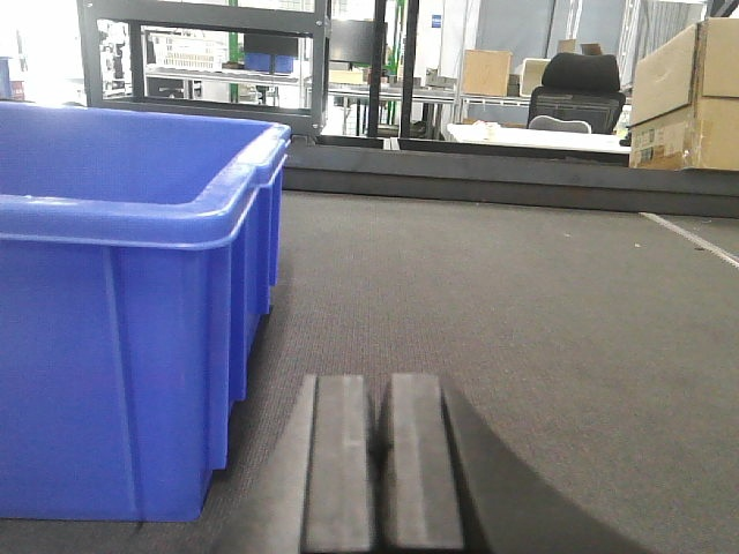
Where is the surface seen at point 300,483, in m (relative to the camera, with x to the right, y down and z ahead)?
(-0.010, 0.033, 0.084)

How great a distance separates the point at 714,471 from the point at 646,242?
55.4cm

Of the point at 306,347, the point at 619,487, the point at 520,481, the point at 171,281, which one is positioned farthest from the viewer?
the point at 306,347

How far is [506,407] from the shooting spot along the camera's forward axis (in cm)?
41.8

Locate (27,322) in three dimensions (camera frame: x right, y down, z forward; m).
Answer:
(-0.145, 0.028, 0.249)

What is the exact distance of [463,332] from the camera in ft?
1.750

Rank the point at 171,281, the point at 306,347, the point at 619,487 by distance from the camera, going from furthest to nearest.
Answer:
the point at 306,347
the point at 619,487
the point at 171,281

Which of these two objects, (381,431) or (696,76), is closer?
(381,431)

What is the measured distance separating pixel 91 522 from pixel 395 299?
1.183 ft

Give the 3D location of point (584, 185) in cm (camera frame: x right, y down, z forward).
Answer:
(39.4, -13.1, 104.3)

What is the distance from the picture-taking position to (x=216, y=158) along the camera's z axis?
55.6 centimetres

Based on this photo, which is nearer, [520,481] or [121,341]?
[520,481]

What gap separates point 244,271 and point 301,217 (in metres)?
0.558

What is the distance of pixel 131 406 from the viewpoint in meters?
0.267

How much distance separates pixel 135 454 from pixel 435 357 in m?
0.268

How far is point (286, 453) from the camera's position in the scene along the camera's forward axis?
0.300ft

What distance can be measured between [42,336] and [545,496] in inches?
9.46

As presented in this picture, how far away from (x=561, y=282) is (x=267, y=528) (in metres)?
0.652

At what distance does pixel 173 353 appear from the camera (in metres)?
0.260

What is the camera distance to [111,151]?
55.5 centimetres

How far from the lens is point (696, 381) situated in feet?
1.552

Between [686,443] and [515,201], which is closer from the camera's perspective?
[686,443]

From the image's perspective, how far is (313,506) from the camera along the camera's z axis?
79 millimetres
